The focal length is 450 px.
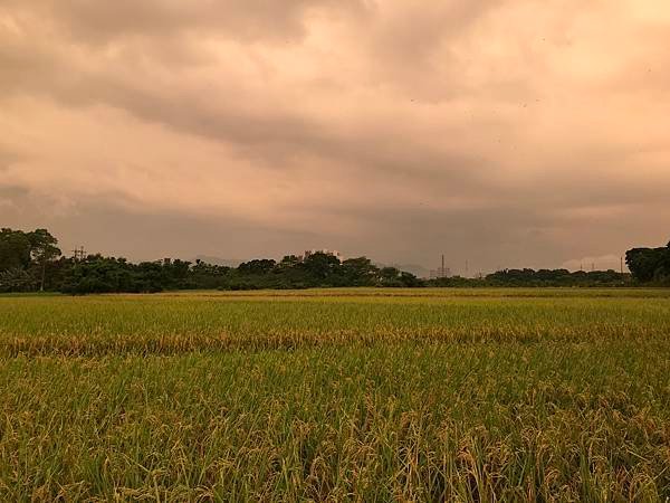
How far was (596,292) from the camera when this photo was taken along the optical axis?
1409 inches

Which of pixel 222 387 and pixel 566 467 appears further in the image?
pixel 222 387

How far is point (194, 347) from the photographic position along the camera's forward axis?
907 cm

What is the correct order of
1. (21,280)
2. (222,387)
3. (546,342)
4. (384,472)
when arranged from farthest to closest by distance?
(21,280) → (546,342) → (222,387) → (384,472)

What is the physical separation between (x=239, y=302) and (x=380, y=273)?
170ft

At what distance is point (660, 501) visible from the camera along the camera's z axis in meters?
2.37

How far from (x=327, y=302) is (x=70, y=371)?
18.0m

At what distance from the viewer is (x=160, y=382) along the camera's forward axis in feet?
15.4

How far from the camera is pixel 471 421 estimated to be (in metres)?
3.53

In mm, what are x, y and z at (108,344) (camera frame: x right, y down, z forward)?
(-4515, 1862, 8922)

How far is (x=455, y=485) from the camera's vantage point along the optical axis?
2.81 metres

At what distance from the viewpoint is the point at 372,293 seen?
37.9 meters

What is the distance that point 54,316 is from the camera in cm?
1294

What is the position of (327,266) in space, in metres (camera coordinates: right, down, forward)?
(-1.20, 2.50, 74.06)

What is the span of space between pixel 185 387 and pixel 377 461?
2.42 metres

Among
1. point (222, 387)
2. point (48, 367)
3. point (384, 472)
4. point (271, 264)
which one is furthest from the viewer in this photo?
point (271, 264)

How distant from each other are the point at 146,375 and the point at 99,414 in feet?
4.13

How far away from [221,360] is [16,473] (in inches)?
148

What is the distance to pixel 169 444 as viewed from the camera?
2.97m

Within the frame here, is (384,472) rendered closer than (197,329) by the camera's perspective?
Yes

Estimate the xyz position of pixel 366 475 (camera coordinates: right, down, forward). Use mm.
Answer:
(182, 1283, 2561)

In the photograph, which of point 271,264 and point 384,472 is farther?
point 271,264

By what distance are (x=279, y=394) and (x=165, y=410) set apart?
1.11m
